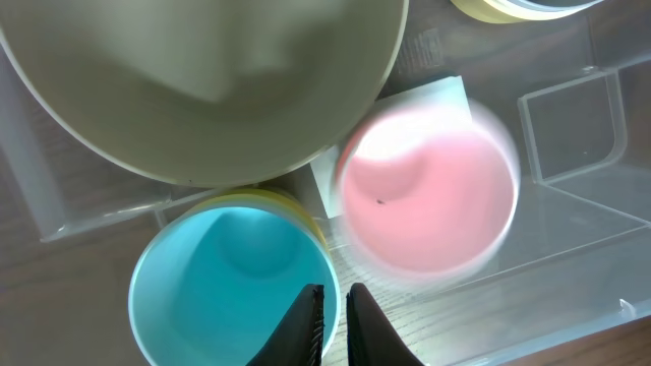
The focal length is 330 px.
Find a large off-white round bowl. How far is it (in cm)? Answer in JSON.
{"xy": [209, 90], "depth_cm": 21.0}
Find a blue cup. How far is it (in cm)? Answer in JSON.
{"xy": [229, 263], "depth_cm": 20.2}
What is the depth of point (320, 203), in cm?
24.4
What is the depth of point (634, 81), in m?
0.254
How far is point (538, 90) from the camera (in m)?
0.246
